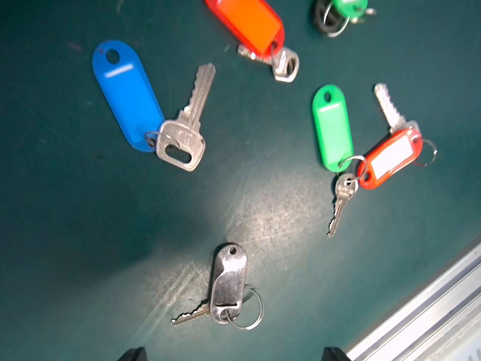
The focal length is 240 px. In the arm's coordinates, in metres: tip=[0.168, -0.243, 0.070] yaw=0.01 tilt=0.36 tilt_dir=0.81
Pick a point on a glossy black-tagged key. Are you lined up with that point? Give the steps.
Glossy black-tagged key: at (226, 282)
Spot straight below the gripper: (212, 276)
Offset right in the picture ≈ 0.009 m
Offset up in the picture ≈ -0.004 m
Picture right, in the arm's axes = (cos(yaw), sin(yaw)) = (cos(0.01), sin(0.01)) = (1.000, 0.010)
Picture up, in the arm's axes = (-sin(yaw), cos(yaw)) = (-0.010, 1.000)
Move = offset right * picture right + offset up * picture up = 0.009 * (1.000, 0.010) + (-0.004) * (-0.010, 1.000) = (0.009, -0.004) m
New position = tip + move = (0.168, -0.243) + (0.009, -0.004) = (0.177, -0.247) m
Length of the move = sqrt(0.009^2 + (-0.004)^2) = 0.010 m
Lined up (within 0.02 m)? 0.010 < 0.02, so yes
